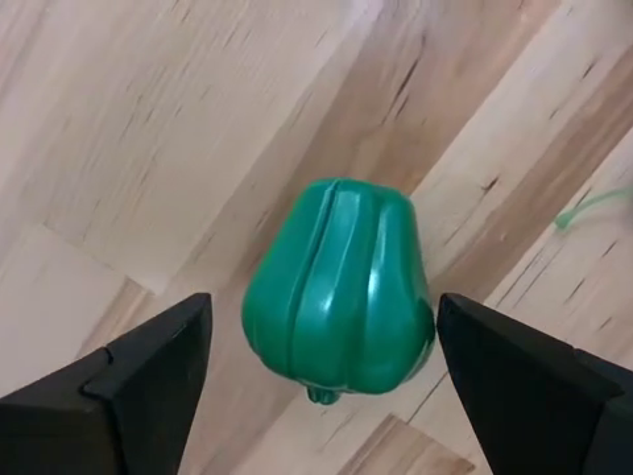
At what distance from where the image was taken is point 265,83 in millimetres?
120

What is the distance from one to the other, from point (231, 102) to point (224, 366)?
83 mm

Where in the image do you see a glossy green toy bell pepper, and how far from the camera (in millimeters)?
(335, 286), 96 millimeters

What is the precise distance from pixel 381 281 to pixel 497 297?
67mm

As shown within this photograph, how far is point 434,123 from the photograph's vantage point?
129 millimetres

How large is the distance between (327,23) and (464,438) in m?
0.149

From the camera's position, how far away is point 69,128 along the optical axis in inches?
4.53

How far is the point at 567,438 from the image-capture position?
0.217 ft

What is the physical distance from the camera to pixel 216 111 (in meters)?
0.120

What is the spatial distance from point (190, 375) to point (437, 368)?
0.095 m

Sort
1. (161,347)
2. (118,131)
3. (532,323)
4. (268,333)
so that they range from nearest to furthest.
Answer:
(161,347) < (268,333) < (118,131) < (532,323)

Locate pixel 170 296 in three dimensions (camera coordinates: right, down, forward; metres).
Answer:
(-0.045, 0.018, 0.131)

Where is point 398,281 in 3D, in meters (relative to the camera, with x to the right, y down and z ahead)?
(0.019, 0.010, 0.100)

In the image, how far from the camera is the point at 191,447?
144 mm

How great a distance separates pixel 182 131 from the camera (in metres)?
0.120

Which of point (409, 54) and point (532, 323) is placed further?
point (532, 323)

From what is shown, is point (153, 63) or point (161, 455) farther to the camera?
point (153, 63)

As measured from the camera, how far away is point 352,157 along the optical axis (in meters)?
0.128
